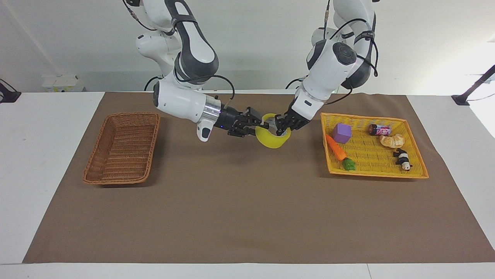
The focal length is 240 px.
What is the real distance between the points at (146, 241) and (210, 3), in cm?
135.8
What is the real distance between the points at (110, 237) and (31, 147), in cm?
58.3
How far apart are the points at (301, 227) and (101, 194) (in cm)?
75.9
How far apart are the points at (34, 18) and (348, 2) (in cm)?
184.1
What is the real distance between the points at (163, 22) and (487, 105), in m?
3.15
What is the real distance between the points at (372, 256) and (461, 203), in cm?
45.1
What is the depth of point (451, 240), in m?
0.85
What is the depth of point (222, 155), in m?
1.02
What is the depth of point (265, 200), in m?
0.91
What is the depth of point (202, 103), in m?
0.66
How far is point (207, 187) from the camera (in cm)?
93.7
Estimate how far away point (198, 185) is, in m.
0.94
